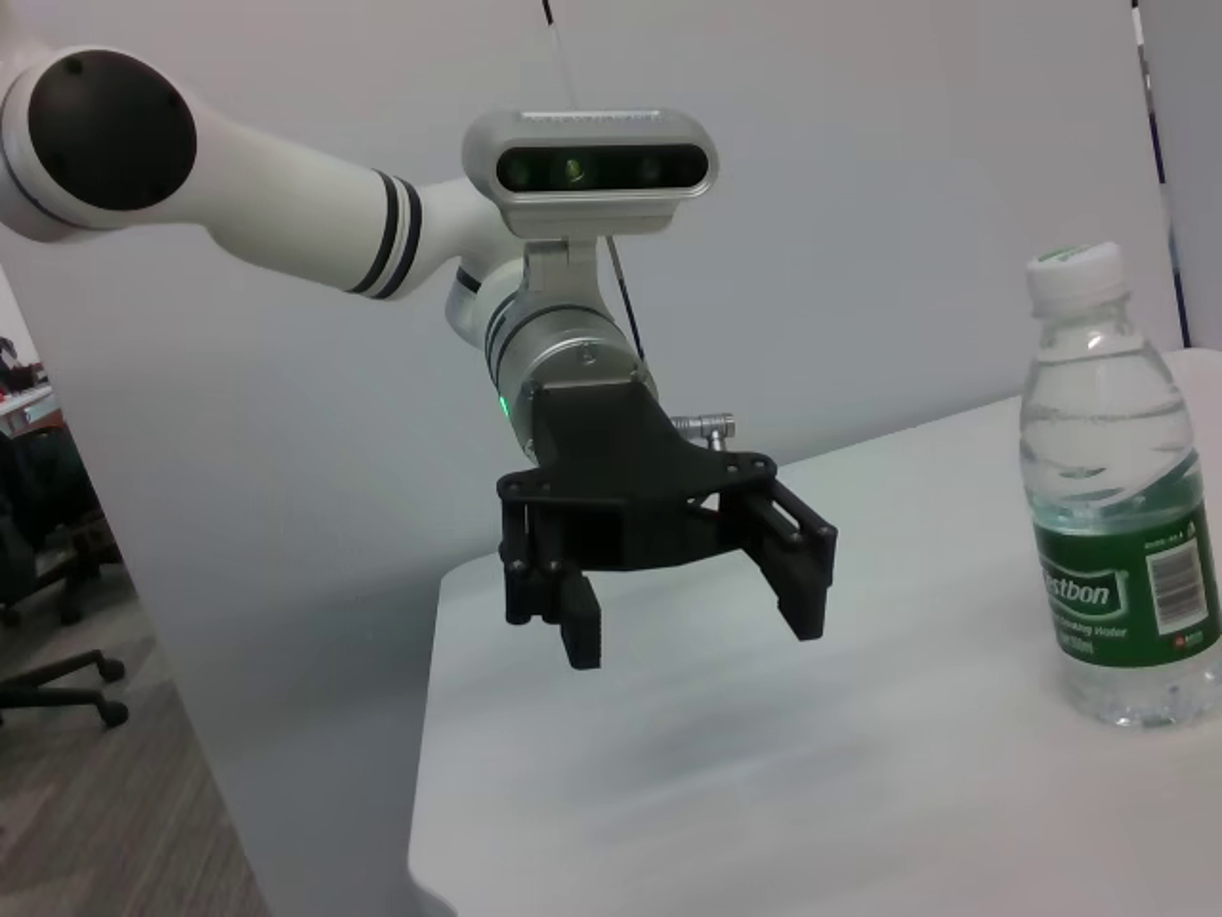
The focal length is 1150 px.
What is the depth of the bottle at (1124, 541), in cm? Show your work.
Actual size ~ 17.8 cm
Edge pixels: (1069, 249), (1159, 724)
Size in the image = sqrt((1159 - 1069)**2 + (724 - 249)**2) = 483 px
Distance = focal length * actual size / size in the image = 1150 * 17.8 / 483 = 42.4 cm
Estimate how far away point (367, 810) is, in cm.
90.5
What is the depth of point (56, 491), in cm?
364.1
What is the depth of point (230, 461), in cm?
83.2
